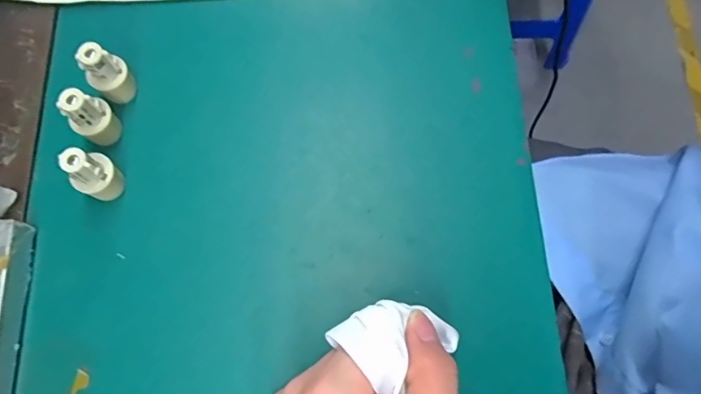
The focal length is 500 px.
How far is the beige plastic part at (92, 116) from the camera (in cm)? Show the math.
Opposite edges: (57, 98), (121, 134)
Physical size ≈ 4.3 cm
Size in the image = √((121 − 57)² + (134 − 98)²) = 73 px
Depth = focal length × physical size / size in the image = 500 × 4.3 / 73 = 29.5 cm
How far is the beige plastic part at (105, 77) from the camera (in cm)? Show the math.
Opposite edges: (77, 49), (135, 95)
Physical size ≈ 4.5 cm
Size in the image = √((135 − 77)² + (95 − 49)²) = 74 px
Depth = focal length × physical size / size in the image = 500 × 4.5 / 74 = 30.4 cm
